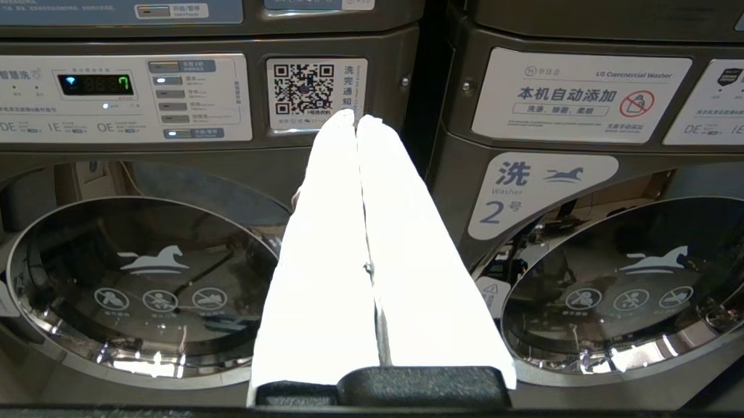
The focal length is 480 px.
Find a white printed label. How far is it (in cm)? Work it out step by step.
Position in the image: (567, 97)
Opposite edges: (481, 92), (668, 102)
Size in pixels = sqrt((668 - 481)**2 + (102 - 92)**2) = 187 px
Real size ~ 19.1 cm
Distance = focal length * real size / size in pixels = 480 * 19.1 / 187 = 49.0 cm
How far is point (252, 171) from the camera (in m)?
0.556
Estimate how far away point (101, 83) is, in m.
0.470
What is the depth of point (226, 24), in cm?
43.7
